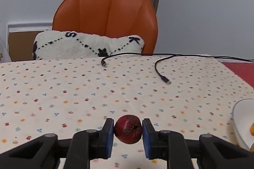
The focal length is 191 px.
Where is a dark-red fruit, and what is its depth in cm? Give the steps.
Pixel: (128, 128)
Endpoints: (128, 114), (128, 144)
Size in pixels = 144 - 114 = 30 px
Real size: about 2.3 cm
Distance = focal length * real size / size in pixels = 191 * 2.3 / 30 = 14.6 cm
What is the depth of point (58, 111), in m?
0.284
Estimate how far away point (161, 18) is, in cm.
173.1
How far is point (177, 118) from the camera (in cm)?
31.0
